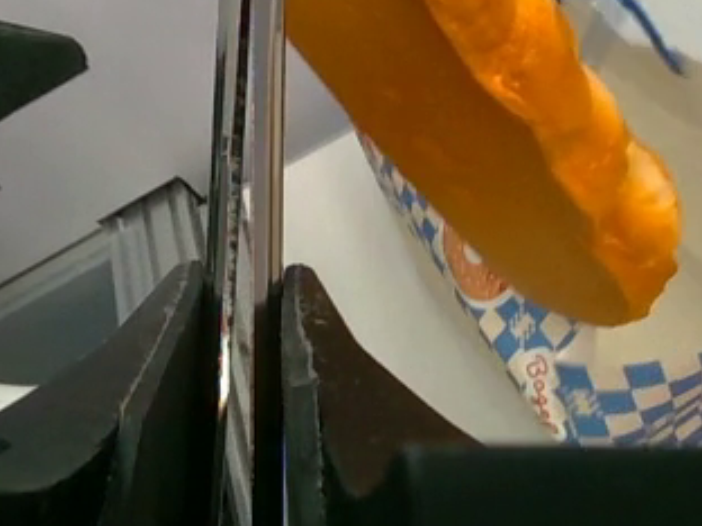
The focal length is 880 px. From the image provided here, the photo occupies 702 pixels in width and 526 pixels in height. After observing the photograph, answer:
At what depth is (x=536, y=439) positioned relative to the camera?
586 mm

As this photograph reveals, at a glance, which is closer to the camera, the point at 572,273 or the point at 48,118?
the point at 572,273

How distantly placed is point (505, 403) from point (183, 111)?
1.250 ft

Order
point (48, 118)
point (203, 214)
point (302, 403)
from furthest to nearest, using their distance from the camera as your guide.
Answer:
point (203, 214) > point (48, 118) > point (302, 403)

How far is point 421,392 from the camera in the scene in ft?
2.100

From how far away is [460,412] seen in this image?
620mm

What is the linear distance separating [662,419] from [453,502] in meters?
0.329

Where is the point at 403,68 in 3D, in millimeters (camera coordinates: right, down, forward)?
(14, -51, 229)

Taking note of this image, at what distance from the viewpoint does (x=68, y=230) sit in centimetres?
85.3

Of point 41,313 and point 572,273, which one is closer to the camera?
point 572,273

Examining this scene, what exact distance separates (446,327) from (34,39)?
0.400 metres

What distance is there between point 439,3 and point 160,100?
0.592 metres

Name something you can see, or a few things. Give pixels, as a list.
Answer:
- loaf [462,64]

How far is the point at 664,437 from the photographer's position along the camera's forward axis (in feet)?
1.154

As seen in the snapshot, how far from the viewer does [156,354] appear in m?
0.101

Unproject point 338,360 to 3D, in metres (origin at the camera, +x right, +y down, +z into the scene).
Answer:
(-0.002, 0.011, 0.101)

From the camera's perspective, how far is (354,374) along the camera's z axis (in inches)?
3.84

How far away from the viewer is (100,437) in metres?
0.077
